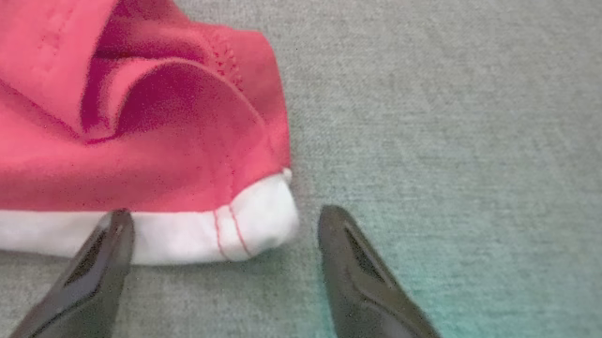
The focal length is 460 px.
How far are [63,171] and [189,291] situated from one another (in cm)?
3.9

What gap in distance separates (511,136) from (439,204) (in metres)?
0.035

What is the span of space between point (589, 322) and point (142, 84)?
0.373ft

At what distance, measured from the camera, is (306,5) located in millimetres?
168

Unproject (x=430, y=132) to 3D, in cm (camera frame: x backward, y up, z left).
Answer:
(-13.8, 1.0, -3.5)

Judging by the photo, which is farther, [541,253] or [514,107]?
[514,107]

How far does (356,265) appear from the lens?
0.089m

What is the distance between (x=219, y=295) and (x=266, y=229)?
19 millimetres

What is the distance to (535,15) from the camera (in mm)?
184

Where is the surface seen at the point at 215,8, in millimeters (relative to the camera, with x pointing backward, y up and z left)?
(-159, 55, 30)

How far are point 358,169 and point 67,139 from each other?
7.4 centimetres

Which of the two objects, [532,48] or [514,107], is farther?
[532,48]

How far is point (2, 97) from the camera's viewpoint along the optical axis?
0.112 meters

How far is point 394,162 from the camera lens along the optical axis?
5.08 inches

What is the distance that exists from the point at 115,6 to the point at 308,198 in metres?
0.066

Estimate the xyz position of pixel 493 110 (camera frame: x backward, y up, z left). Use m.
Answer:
(-0.147, 0.017, -0.055)

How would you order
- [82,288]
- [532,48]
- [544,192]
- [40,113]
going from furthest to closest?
1. [532,48]
2. [544,192]
3. [40,113]
4. [82,288]

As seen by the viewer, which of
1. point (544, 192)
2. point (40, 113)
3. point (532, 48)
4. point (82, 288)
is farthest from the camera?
point (532, 48)

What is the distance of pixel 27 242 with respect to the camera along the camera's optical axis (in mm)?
94

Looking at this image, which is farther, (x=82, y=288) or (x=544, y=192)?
(x=544, y=192)

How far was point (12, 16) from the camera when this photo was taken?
0.108 meters

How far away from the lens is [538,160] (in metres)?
0.138

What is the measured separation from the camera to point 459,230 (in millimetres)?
120
